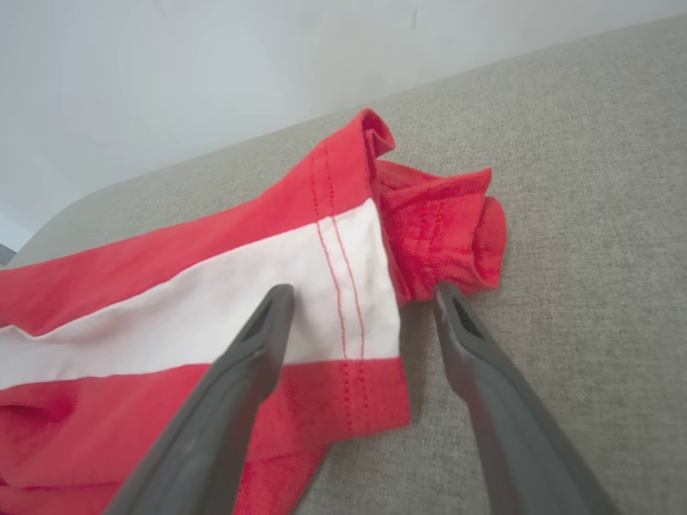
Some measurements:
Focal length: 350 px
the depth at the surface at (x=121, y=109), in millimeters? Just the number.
563
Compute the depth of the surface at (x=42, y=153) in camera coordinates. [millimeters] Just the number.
692
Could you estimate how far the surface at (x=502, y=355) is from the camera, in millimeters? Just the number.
78
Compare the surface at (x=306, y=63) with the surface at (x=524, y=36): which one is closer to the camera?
surface at (x=524, y=36)
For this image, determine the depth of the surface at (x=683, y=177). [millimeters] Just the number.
114
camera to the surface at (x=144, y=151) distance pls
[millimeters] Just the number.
616
